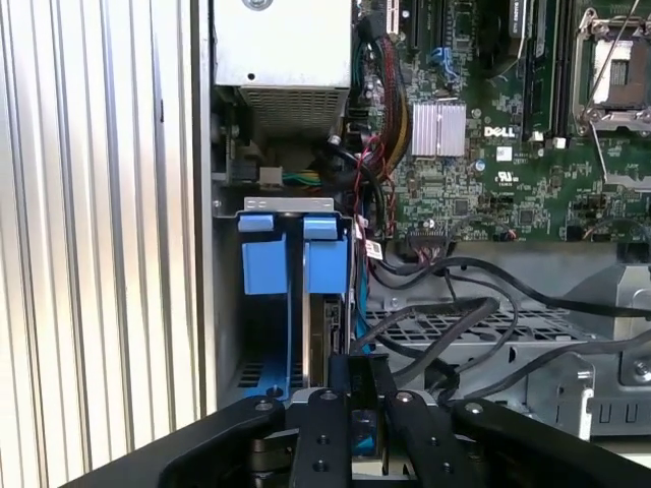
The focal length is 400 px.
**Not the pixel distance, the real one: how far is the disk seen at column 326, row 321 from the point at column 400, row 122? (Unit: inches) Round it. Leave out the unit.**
6

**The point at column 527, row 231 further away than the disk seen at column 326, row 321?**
Yep

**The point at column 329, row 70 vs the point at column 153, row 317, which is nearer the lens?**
point at column 329, row 70

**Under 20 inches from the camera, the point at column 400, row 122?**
Yep

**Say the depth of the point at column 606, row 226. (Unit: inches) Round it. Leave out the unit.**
14

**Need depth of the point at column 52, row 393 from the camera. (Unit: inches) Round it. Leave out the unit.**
14

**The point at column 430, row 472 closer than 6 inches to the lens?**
Yep

